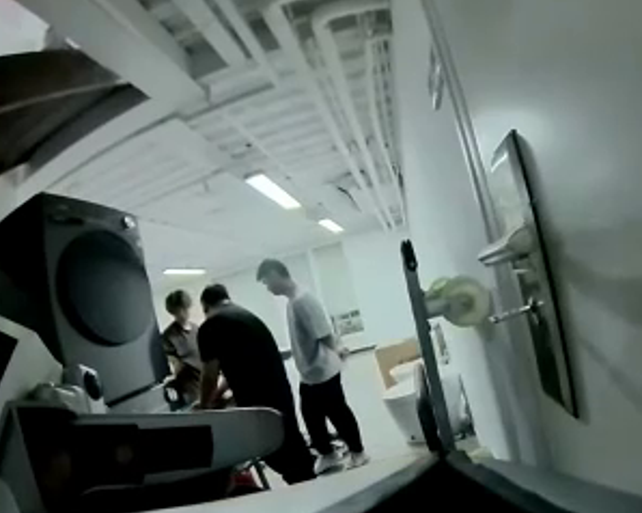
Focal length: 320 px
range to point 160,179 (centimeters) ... 304
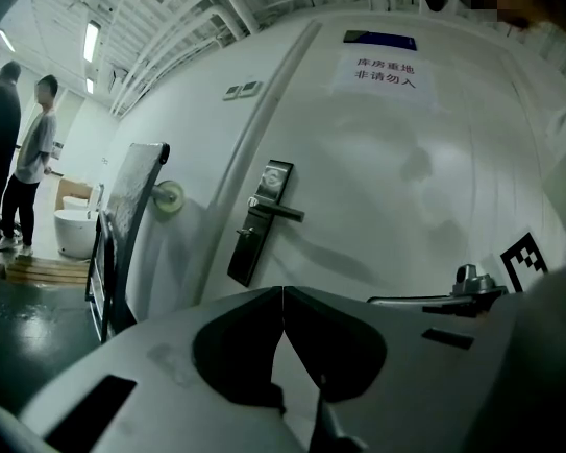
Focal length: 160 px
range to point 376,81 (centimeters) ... 30
